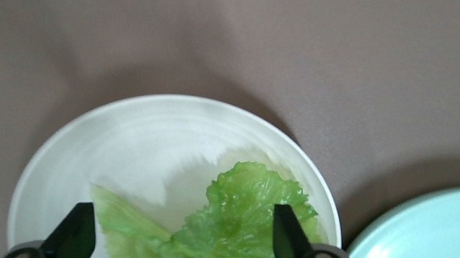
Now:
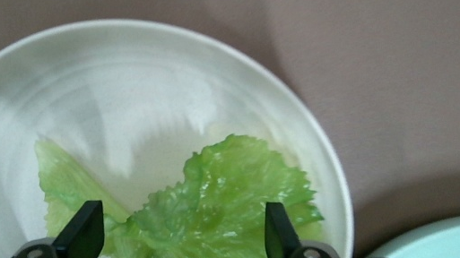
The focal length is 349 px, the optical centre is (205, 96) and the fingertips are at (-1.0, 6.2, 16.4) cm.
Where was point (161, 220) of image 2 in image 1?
[196, 235]
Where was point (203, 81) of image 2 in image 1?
[211, 125]
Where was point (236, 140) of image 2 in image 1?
[242, 166]
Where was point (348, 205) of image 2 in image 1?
[332, 202]
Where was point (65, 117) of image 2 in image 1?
[109, 167]
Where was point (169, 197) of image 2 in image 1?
[200, 217]
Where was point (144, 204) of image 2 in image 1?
[182, 225]
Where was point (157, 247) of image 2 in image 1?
[194, 255]
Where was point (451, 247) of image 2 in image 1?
[419, 219]
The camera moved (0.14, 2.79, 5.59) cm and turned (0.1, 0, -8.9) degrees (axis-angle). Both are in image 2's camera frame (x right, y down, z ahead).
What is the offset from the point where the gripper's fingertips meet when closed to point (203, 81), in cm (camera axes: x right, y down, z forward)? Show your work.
Match in image 1: (211, 125)
Lens distortion: small
Corrected for the turn = (211, 125) rotated by (-0.1, 0, 8.9) degrees = (206, 126)
Disparity in y = 126 - 81 = 45 px
Pixels from centre = 126 - 96 = 30 px
Depth = (focal length * move down - pixels from centre * move ahead) / disparity = (349 * 2.79 - 30 * 5.59) / 45 = (973.71 - 167.7) / 45 = 806.01 / 45 = 17.9 cm
Right of the camera = (x - centre x) * depth / focal length = (203 - 205) * 17.9 / 349 = -0.1 cm
Down from the camera = (y - centre y) * depth / focal length = (81 - 96) * 17.9 / 349 = -0.8 cm
From the fingertips = (right, down, depth) - fingertips = (-0.1, -0.8, 17.9) - (-1.0, 6.2, 16.4) = (0.9, -7.0, 1.5) cm
Between the fingers? no
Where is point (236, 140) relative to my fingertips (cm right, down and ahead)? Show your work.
Match in image 1: (242, 166)
Lens distortion: small
Corrected for the turn = (242, 166) rotated by (-0.1, 0, 8.9) degrees = (231, 172)
Disparity in y = 172 - 140 = 32 px
Pixels from centre = 172 - 96 = 76 px
Depth = (focal length * move down - pixels from centre * move ahead) / disparity = (349 * 2.79 - 76 * 5.59) / 32 = (973.71 - 424.84) / 32 = 548.87 / 32 = 17.2 cm
Right of the camera = (x - centre x) * depth / focal length = (236 - 205) * 17.2 / 349 = 1.5 cm
Down from the camera = (y - centre y) * depth / focal length = (140 - 96) * 17.2 / 349 = 2.2 cm
From the fingertips = (right, down, depth) - fingertips = (1.5, 2.2, 17.2) - (-1.0, 6.2, 16.4) = (2.5, -4.0, 0.8) cm
Between the fingers? no
